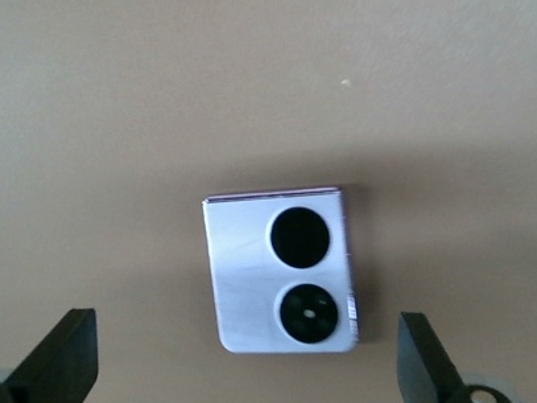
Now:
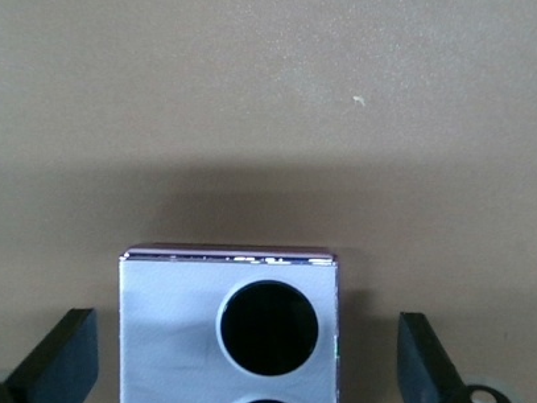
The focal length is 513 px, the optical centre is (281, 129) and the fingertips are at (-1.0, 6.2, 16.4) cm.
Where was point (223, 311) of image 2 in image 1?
[270, 229]
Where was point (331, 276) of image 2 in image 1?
[337, 200]
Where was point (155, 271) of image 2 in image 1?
[225, 208]
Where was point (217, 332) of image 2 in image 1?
[268, 243]
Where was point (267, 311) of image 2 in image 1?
[298, 226]
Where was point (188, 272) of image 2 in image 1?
[246, 207]
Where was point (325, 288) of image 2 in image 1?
[333, 208]
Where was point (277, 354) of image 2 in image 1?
[307, 254]
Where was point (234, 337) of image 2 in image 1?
[279, 245]
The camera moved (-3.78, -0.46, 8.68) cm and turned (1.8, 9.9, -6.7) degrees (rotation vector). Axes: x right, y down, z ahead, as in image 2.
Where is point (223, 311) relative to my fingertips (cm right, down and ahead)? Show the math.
Same point in image 1: (270, 229)
Lens distortion: small
Corrected for the turn = (270, 229) rotated by (-1.8, -9.9, 6.7) degrees = (167, 241)
Disparity in y = 241 - 311 = -70 px
Pixels from centre = 241 - 129 = 112 px
Depth = (focal length * move down - pixels from centre * move ahead) / disparity = (513 * (-0.46) - 112 * 8.68) / (-70) = (-235.98 - 972.16) / (-70) = -1208.14 / (-70) = 17.3 cm
Right of the camera = (x - centre x) * depth / focal length = (223 - 281) * 17.3 / 513 = -2.0 cm
Down from the camera = (y - centre y) * depth / focal length = (311 - 129) * 17.3 / 513 = 6.1 cm
Offset = (right, down, depth) - fingertips = (-2.0, 6.1, 17.3) - (-1.0, 6.2, 16.4) = (-1.0, -0.1, 0.9) cm
Would the fingertips close on that exact spot? maybe
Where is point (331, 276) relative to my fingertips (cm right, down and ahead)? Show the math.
Same point in image 1: (337, 200)
Lens distortion: small
Corrected for the turn = (337, 200) rotated by (-1.8, -9.9, 6.7) degrees = (239, 217)
Disparity in x = 239 - 331 = -92 px
Pixels from centre = 239 - 281 = -42 px
Depth = (focal length * move right - pixels from centre * move ahead) / disparity = (513 * (-3.78) - (-42) * 8.68) / (-92) = (-1939.14 - (-364.56)) / (-92) = -1574.58 / (-92) = 17.1 cm
Right of the camera = (x - centre x) * depth / focal length = (331 - 281) * 17.1 / 513 = 1.7 cm
Down from the camera = (y - centre y) * depth / focal length = (276 - 129) * 17.1 / 513 = 4.9 cm
Offset = (right, down, depth) - fingertips = (1.7, 4.9, 17.1) - (-1.0, 6.2, 16.4) = (2.7, -1.3, 0.7) cm
Would the fingertips close on that exact spot? maybe
